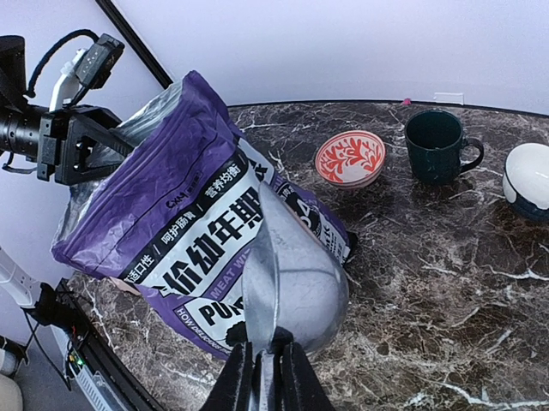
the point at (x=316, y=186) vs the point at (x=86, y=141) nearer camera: the point at (x=86, y=141)
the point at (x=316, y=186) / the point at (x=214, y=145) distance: 13 in
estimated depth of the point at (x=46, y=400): 19 in
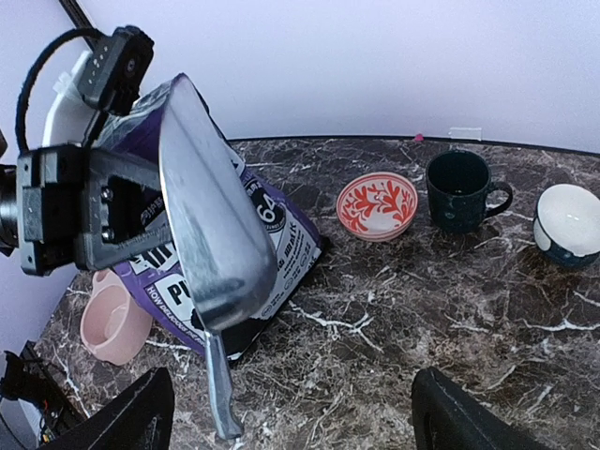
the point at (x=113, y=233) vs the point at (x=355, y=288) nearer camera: the point at (x=113, y=233)
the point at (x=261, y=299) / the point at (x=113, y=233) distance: 3 in
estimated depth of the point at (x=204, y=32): 23 in
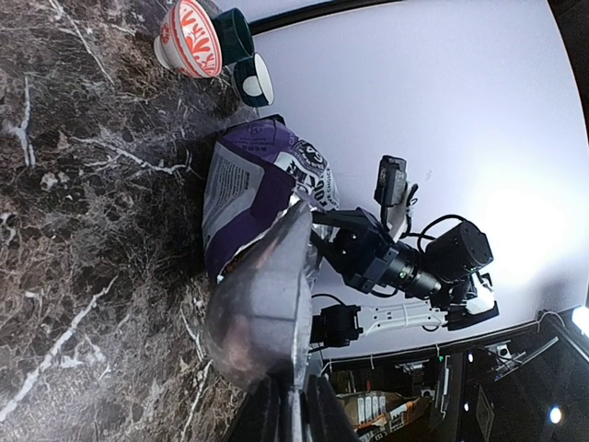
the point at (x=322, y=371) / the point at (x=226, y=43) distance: 35 in
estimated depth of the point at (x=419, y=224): 31 in
